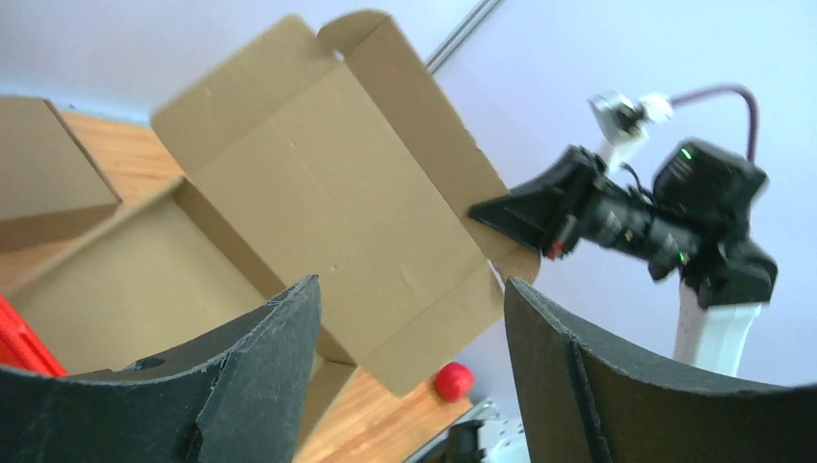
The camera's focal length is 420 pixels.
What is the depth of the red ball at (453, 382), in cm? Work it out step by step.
Physical span ≈ 8.0 cm
Endpoints: (440, 396), (468, 368)
Span in pixels = √((468 - 440)² + (396 - 368)²) = 40 px
Distance from the camera = focal length × physical span / span in pixels = 420 × 8.0 / 40 = 84.0 cm
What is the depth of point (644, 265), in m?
0.787
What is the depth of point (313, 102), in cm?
37.9
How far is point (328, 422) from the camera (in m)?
0.637
